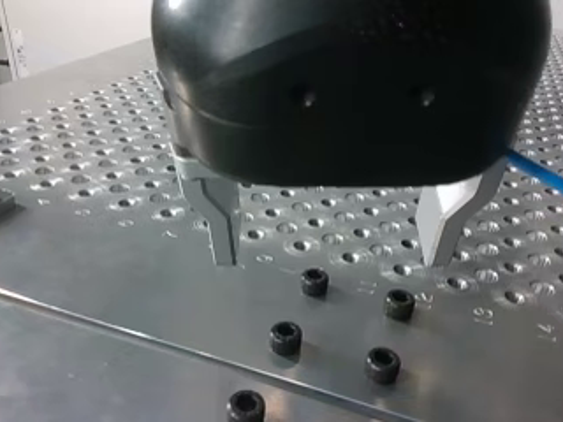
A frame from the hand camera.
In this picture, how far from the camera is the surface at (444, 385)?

Maybe 6 inches.

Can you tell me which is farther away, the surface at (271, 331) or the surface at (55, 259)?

The surface at (55, 259) is the more distant one.

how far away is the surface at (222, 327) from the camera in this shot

Looks like 7 inches.

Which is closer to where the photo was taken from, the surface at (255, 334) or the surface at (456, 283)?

It looks like the surface at (255, 334) is nearer.

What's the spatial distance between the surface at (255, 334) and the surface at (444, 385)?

Roughly 2 inches.

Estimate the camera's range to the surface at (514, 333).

Estimated at 7 inches.

